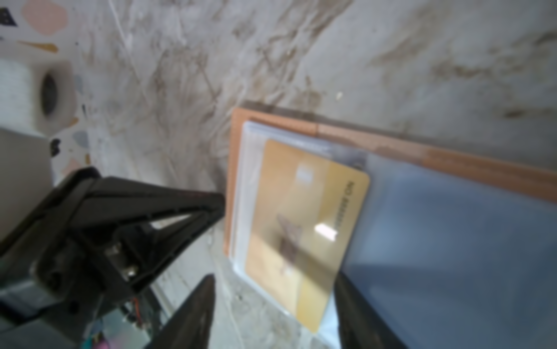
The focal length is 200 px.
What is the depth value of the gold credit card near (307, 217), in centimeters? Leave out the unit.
10.0
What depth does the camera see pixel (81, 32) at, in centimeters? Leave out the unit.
33.2
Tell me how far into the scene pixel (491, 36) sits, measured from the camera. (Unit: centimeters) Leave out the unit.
6.1
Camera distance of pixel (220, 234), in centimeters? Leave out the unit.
16.5
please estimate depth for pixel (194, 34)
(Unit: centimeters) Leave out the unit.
14.8
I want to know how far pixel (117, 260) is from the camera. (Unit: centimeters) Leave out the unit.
11.2
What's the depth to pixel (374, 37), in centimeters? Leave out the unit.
7.9
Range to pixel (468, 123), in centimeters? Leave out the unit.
6.6
